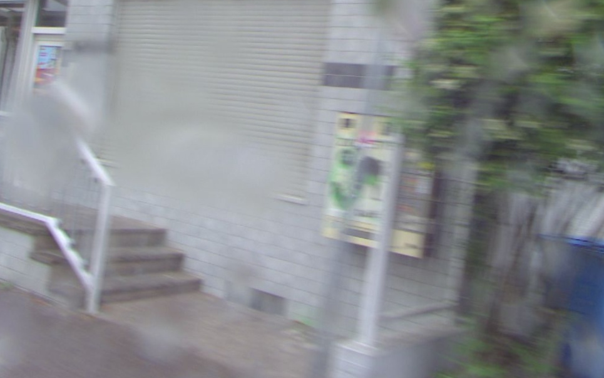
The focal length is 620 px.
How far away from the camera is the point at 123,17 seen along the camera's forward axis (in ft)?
24.3

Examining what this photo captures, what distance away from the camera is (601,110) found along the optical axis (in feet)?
8.62

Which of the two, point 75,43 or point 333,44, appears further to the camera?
point 75,43

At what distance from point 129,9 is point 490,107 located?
5571 mm

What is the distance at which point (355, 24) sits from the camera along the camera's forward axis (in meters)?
5.45

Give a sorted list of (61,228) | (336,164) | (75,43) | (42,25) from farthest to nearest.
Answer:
(42,25)
(75,43)
(61,228)
(336,164)

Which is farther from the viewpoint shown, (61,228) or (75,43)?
(75,43)

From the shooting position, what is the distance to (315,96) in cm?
580

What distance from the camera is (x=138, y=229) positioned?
6532mm

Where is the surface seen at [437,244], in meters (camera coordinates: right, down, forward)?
(1.09, 0.43, 4.87)

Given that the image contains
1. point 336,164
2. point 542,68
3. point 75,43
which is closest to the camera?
point 542,68

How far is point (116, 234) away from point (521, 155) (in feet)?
14.0

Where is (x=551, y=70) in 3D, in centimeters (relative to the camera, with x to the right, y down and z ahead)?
(116, -53, 276)

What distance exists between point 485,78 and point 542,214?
787 mm

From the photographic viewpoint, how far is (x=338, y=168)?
5132 millimetres

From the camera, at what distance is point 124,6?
7.40 meters

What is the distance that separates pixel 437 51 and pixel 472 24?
21 centimetres

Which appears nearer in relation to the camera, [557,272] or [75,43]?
[557,272]

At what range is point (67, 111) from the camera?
25.3 ft

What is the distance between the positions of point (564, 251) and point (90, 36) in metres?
6.03

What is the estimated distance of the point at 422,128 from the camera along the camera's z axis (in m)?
3.22

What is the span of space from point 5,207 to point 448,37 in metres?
5.25

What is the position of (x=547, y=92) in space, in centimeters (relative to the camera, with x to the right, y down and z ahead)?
(111, -42, 270)
